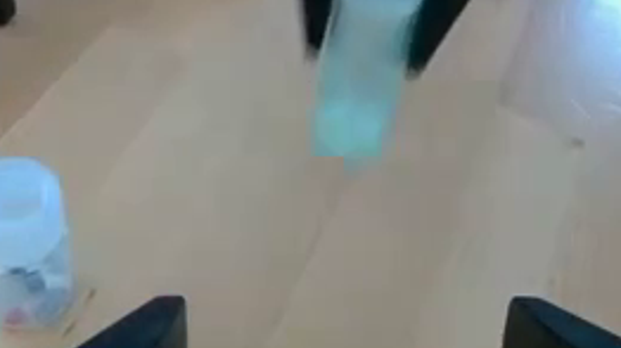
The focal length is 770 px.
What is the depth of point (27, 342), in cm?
27.5
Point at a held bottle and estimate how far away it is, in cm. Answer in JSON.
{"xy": [356, 60], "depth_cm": 20.6}
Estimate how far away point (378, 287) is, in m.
0.311
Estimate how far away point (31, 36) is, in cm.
36.4
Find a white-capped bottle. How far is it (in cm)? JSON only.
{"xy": [15, 240], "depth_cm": 23.5}
